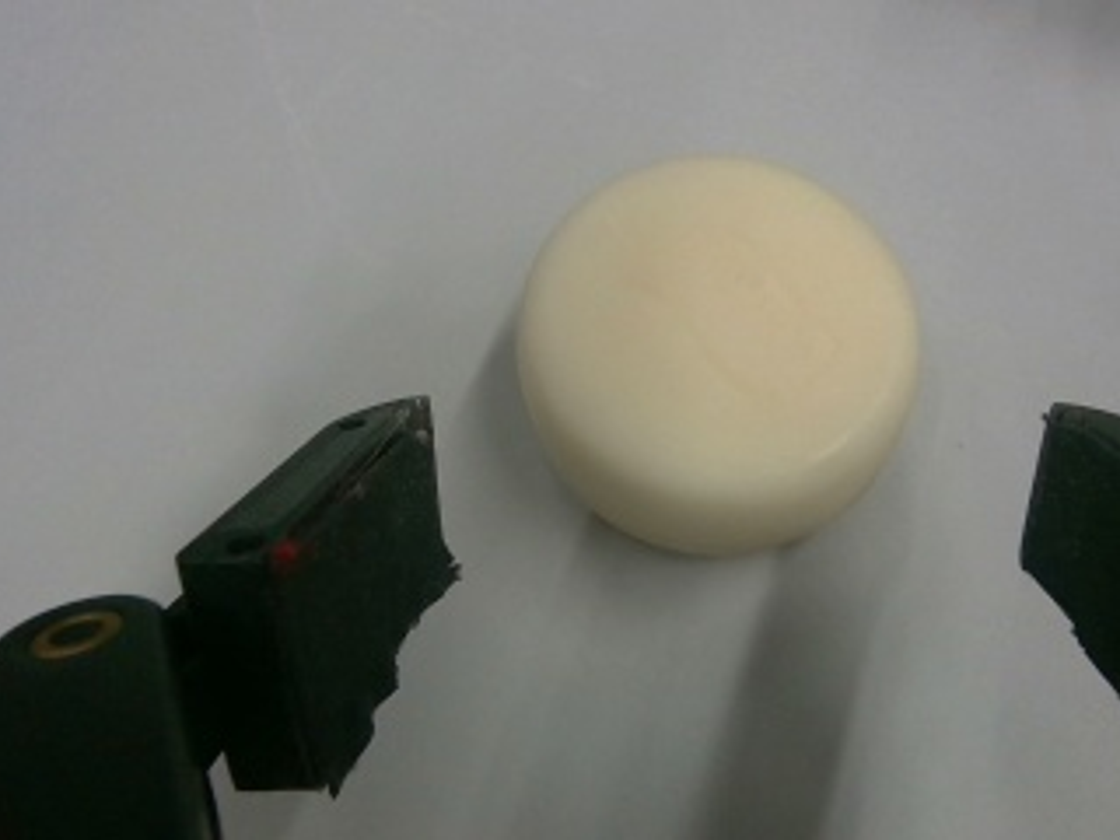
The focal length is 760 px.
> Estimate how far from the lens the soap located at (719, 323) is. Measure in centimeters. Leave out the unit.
11.8
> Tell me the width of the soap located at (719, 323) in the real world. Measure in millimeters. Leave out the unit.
62
